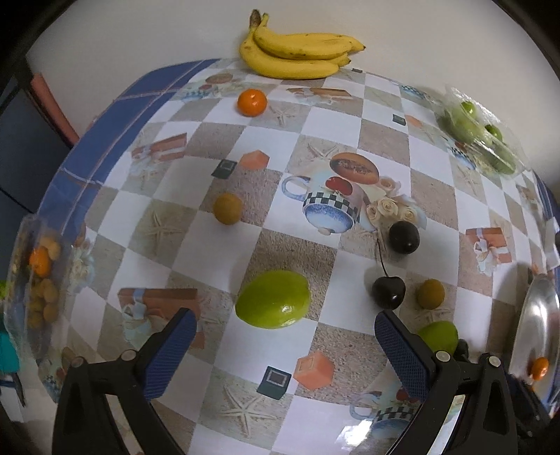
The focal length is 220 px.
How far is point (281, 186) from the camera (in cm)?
19.6
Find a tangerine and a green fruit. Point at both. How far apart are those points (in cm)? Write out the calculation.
Tangerine: pixel (252, 102), depth: about 21.0 cm
Green fruit: pixel (273, 299), depth: about 13.0 cm
Gap in the image plane: about 20.4 cm
Depth gap = 21.0 - 13.0 = 8.0 cm
Straight-line distance = sqrt(gap in the image plane^2 + depth gap^2) = sqrt(20.4^2 + 8.0^2) = 21.9 cm
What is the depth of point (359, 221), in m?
0.182
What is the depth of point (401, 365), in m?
0.075
